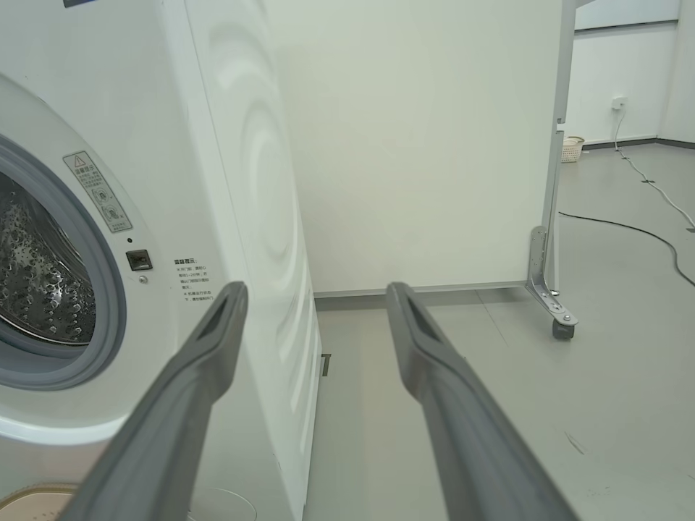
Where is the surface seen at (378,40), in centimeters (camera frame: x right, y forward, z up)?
(6.0, 68.3, 42.2)

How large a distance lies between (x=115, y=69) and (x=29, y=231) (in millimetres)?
493

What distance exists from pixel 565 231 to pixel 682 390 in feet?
2.58

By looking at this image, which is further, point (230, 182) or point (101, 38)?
point (230, 182)

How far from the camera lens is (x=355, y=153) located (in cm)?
78.4

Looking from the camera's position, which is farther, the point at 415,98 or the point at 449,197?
the point at 449,197

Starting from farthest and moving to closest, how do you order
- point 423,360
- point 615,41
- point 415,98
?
1. point 615,41
2. point 415,98
3. point 423,360

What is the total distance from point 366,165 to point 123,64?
2.001 feet

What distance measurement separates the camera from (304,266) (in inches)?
26.73

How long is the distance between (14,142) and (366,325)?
78.6 cm

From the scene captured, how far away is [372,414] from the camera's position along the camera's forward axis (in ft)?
2.20

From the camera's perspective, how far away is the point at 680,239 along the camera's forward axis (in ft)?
3.94

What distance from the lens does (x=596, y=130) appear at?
2.47 metres

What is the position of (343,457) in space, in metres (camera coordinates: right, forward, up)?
(-0.006, 0.591, -0.327)

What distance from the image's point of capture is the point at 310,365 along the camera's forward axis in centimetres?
63.9

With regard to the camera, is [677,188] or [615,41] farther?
[615,41]

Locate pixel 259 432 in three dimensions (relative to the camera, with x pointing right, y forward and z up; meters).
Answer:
(-0.094, 0.375, -0.186)

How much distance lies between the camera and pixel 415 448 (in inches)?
23.72

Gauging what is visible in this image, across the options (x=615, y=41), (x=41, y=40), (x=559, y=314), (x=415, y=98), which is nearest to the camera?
(x=41, y=40)

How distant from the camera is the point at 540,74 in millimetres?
714

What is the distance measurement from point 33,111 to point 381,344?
2.493ft

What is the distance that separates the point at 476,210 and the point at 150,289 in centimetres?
72.7

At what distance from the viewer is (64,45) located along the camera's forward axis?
0.22 m
